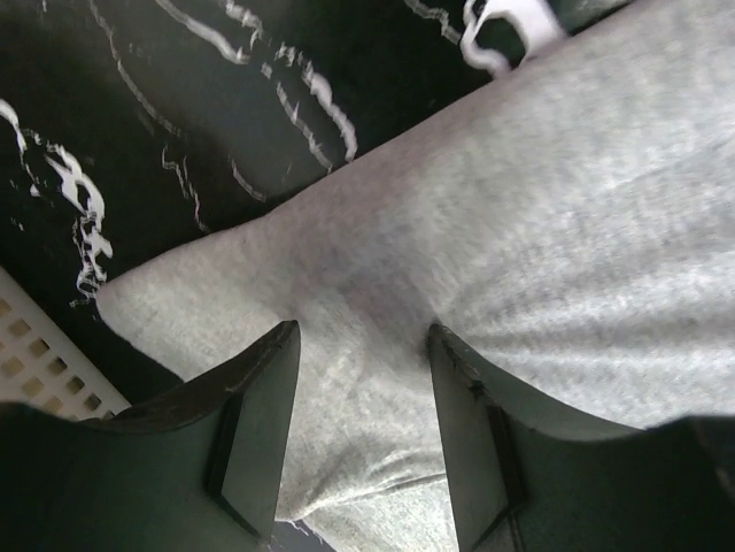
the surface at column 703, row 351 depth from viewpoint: 0.127 meters.
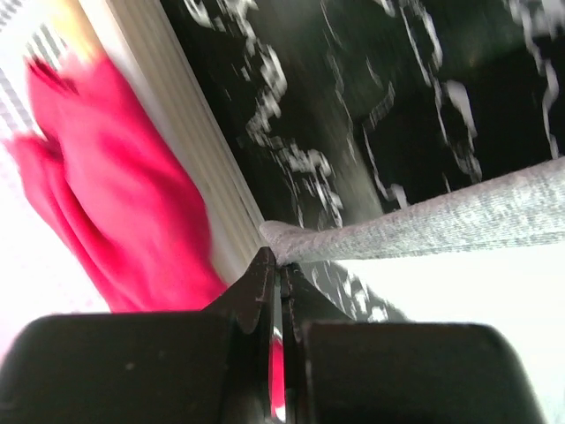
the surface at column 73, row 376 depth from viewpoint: 0.030 meters.
